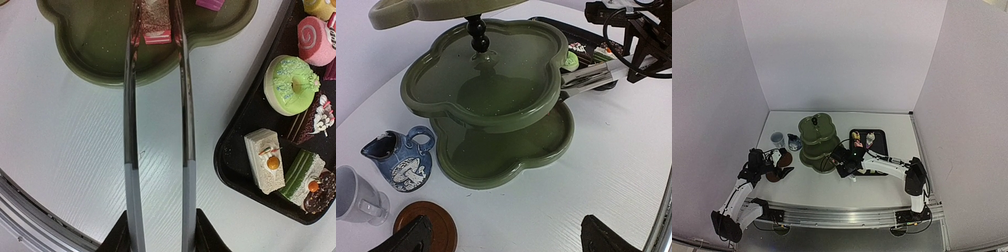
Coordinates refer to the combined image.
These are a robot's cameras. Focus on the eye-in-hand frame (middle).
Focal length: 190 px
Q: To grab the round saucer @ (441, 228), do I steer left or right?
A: Pretty sure it's left.
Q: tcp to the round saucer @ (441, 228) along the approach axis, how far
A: Roughly 9.6 cm ahead of the tips.
